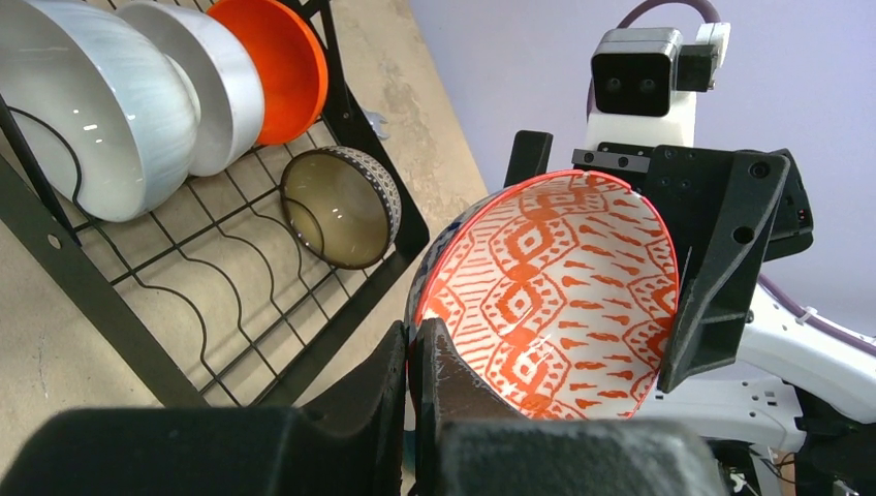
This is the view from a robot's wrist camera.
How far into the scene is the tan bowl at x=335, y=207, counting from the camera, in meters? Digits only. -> 0.397
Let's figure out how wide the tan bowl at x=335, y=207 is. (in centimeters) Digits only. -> 11.2
